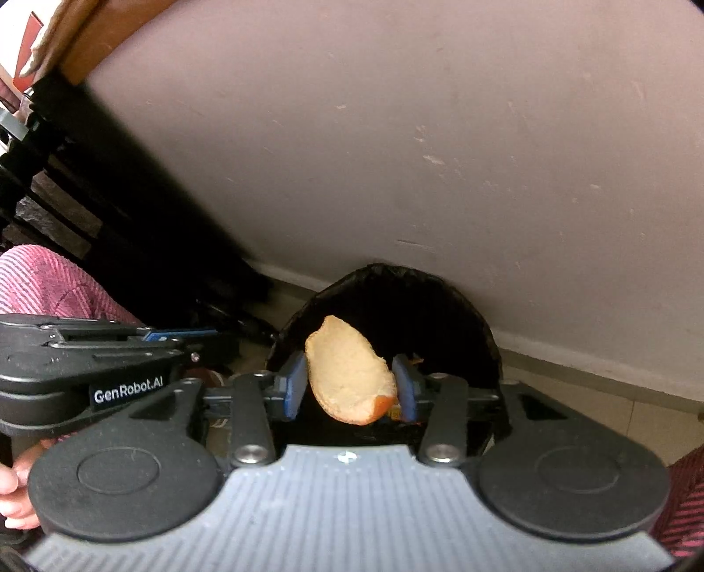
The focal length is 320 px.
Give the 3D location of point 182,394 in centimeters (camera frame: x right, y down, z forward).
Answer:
(-4.4, 3.0, 7.7)

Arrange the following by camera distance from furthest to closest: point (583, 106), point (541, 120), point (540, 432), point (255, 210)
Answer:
point (255, 210)
point (541, 120)
point (583, 106)
point (540, 432)

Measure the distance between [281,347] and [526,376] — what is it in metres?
0.372

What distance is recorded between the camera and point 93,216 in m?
0.392

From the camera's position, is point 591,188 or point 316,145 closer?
point 591,188

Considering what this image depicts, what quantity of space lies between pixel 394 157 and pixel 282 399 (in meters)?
0.196

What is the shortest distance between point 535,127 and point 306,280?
497 mm

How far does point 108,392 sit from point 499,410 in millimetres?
132

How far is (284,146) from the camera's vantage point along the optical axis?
0.895 ft

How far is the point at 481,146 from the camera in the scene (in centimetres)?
18.3

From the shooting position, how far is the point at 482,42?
0.119 m

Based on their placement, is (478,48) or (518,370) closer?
(478,48)

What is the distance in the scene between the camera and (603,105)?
11.0cm

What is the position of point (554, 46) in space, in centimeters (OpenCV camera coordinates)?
(9.6, -10.8, 9.9)

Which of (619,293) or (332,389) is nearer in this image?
(332,389)

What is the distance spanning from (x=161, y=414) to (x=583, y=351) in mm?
484

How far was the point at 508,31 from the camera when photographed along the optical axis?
10.6 centimetres

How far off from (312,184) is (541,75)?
0.236m

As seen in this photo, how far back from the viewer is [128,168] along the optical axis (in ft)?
1.289

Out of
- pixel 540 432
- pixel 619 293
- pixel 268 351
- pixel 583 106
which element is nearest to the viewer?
pixel 540 432

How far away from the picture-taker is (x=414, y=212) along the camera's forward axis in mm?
285

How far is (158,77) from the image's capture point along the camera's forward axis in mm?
226

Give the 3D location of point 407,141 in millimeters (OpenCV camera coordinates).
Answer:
(42, -96, 210)
